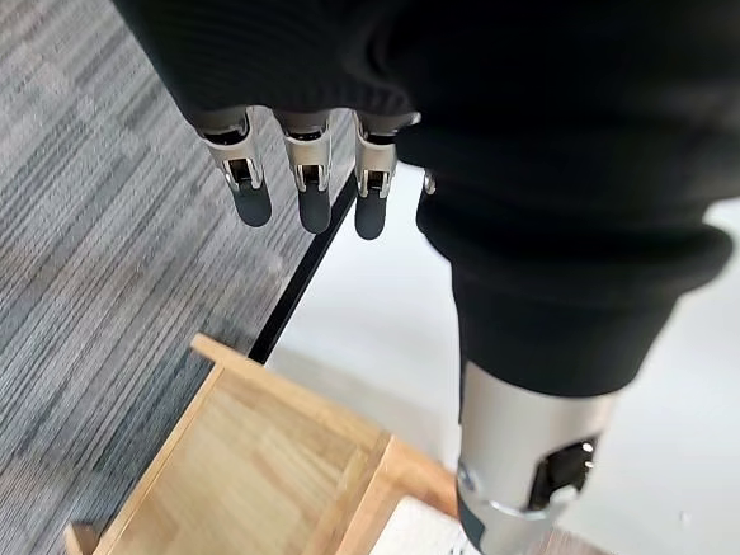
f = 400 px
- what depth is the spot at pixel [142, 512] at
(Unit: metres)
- 0.439 metres
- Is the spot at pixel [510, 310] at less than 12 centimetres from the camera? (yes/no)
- yes
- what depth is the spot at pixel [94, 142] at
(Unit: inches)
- 18.6 inches
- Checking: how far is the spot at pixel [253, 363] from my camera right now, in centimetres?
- 47.3 centimetres
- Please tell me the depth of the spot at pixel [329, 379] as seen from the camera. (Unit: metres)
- 0.546 metres
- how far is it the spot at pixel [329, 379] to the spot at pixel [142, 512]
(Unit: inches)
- 10.4 inches
